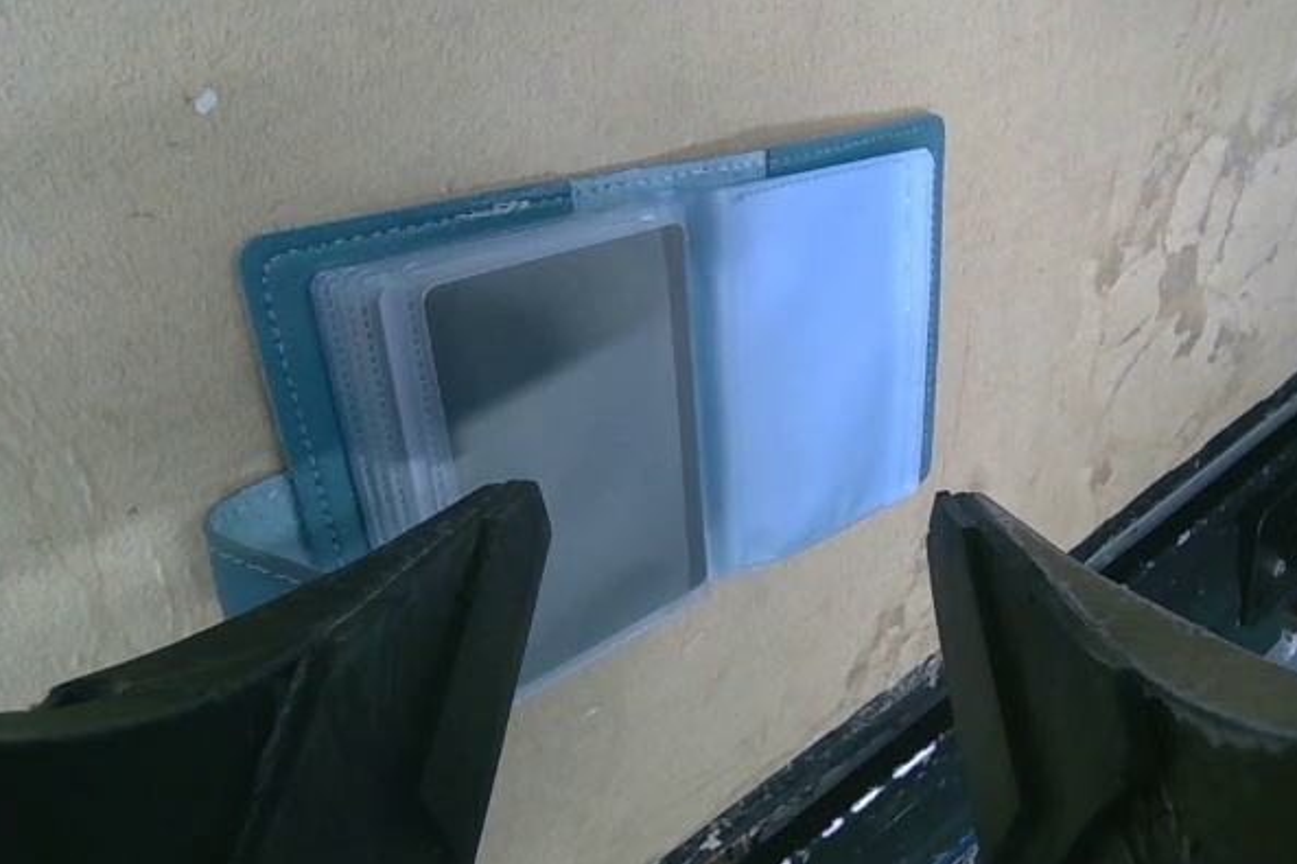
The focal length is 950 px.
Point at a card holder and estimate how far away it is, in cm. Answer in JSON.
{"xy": [637, 335], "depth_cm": 18.5}
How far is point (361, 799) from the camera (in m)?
0.085
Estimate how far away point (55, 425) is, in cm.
14.0
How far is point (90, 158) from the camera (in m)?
0.134
